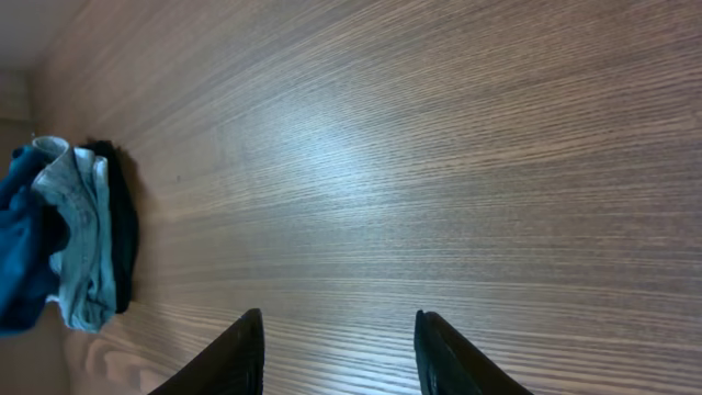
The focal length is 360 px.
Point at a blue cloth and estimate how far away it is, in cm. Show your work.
Location: (27, 278)
Edge pixels: (29, 147), (29, 327)
Apparent span = 327 - 147 = 180 px
True span ≈ 25.1 cm
Distance = focal length * true span / apparent span = 360 * 25.1 / 180 = 50.2 cm
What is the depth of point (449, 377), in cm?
6.9
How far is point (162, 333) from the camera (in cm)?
51.9
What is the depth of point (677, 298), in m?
0.204
